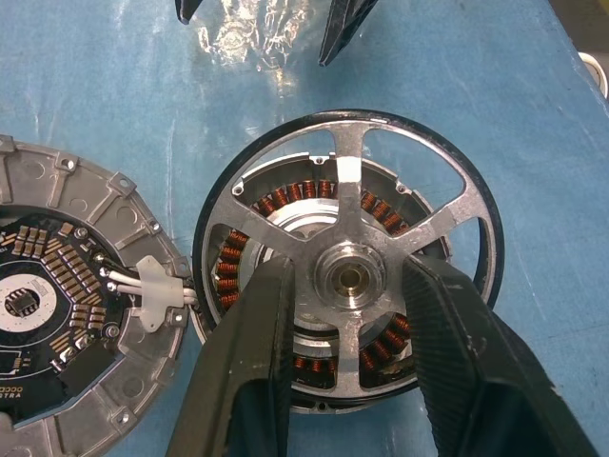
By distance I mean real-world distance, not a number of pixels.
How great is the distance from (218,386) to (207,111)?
0.164 metres

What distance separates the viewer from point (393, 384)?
0.394ft

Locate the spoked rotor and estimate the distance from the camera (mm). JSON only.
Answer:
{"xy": [347, 171], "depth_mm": 98}

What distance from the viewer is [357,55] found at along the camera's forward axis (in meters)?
0.205

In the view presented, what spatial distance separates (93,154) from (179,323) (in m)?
0.116

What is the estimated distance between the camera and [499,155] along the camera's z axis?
0.182 meters

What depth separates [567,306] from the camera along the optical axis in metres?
0.157

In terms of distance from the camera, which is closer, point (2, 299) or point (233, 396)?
point (233, 396)

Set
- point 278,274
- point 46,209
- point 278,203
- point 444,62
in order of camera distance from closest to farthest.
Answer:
point 278,274 < point 46,209 < point 278,203 < point 444,62

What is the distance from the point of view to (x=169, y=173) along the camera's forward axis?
0.598 feet

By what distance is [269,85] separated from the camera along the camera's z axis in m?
0.200

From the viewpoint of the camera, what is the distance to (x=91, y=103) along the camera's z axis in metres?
0.198

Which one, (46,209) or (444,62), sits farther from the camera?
(444,62)

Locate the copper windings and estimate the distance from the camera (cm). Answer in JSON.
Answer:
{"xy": [286, 200], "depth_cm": 16.0}

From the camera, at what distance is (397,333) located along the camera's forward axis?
130 millimetres

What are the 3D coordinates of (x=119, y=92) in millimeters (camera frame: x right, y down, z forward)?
(-101, -75, 200)

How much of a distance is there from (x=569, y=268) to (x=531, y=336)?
0.120ft

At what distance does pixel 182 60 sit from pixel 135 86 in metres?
0.029

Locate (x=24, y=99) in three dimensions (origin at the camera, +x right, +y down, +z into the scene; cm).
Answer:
(-15.3, -7.2, 20.1)
